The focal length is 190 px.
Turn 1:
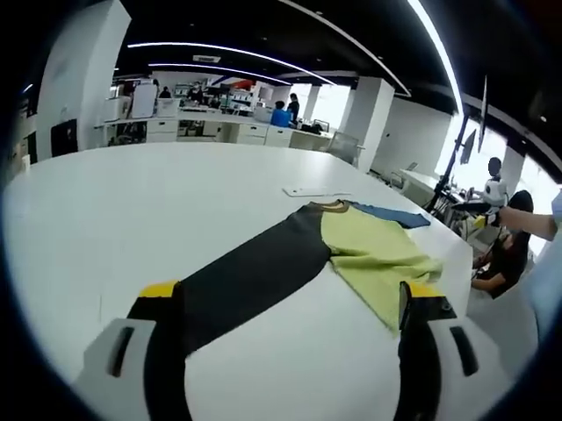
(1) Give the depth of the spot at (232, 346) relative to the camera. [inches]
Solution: 6.2
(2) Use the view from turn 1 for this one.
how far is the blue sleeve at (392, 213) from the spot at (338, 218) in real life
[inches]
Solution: 11.6
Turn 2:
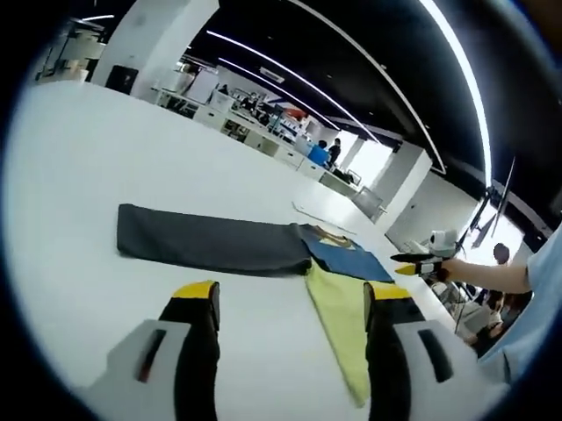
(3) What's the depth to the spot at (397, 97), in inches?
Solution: 100.5
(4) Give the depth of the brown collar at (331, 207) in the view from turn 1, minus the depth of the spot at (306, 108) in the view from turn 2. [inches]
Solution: -192.8
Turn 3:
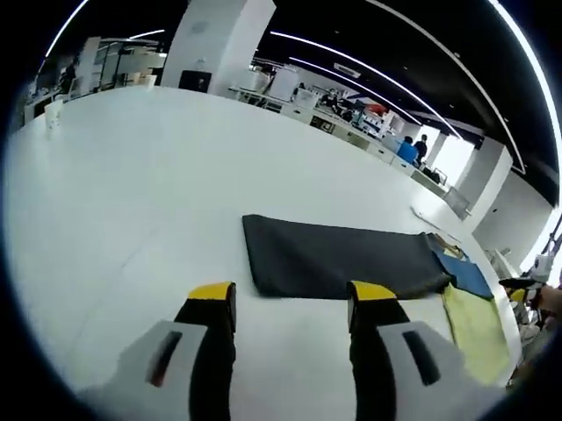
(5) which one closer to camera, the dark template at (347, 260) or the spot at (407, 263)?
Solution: dark template at (347, 260)
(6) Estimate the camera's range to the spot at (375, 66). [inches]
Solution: 123.1
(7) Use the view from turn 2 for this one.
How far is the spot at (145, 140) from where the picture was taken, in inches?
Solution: 13.8
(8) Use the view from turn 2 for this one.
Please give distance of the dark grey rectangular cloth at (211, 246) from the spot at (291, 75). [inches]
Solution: 213.8
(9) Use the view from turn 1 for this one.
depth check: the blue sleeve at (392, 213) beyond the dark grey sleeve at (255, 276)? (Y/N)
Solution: Y
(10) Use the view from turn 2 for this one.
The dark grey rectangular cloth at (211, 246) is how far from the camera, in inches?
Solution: 9.1
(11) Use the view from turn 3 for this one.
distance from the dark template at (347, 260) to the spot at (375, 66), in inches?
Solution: 193.9
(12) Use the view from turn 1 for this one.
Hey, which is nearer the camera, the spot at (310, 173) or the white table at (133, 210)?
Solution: white table at (133, 210)
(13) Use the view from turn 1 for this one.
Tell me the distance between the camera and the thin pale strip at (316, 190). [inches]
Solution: 24.0
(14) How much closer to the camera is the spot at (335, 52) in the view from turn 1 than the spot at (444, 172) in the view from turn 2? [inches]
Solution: 25.9
